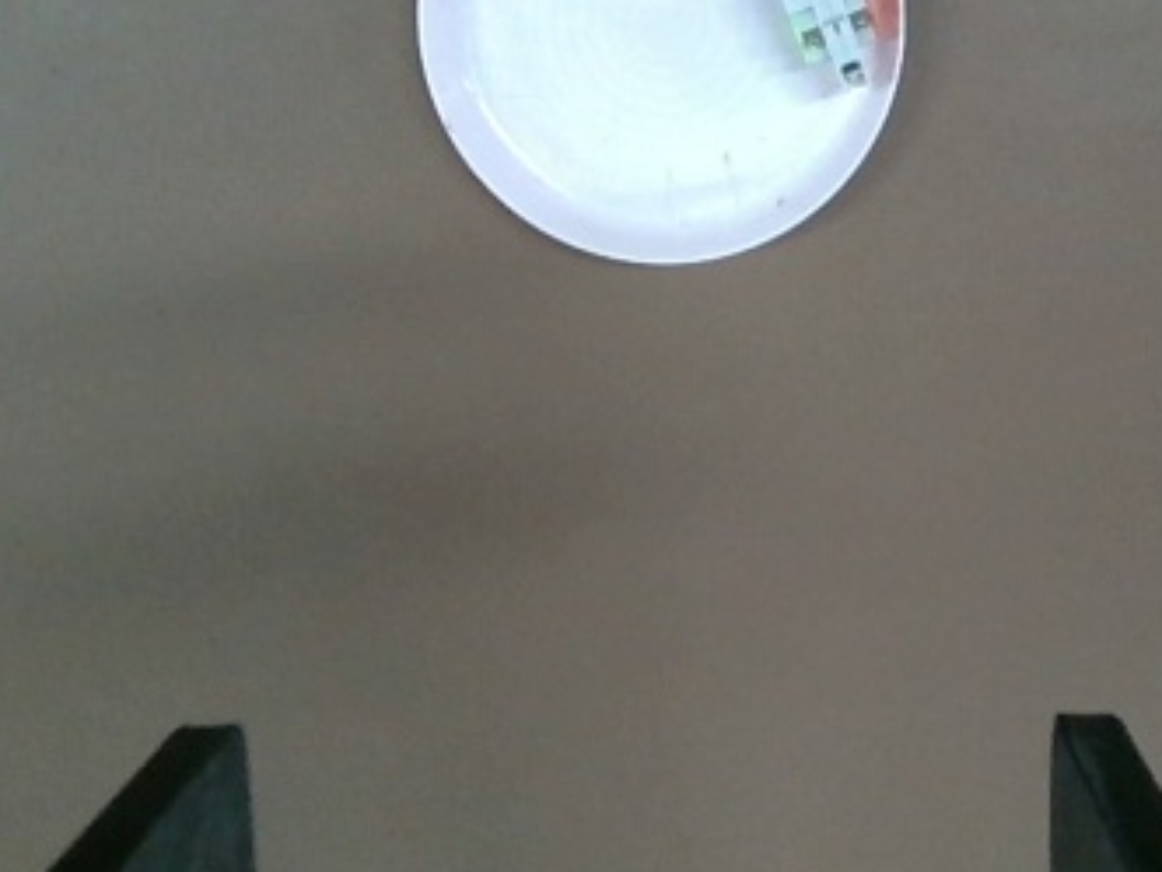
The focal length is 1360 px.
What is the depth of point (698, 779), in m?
0.599
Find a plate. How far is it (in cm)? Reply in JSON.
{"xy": [621, 82], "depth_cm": 53.5}
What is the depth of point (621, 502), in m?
0.573
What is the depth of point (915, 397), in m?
0.561
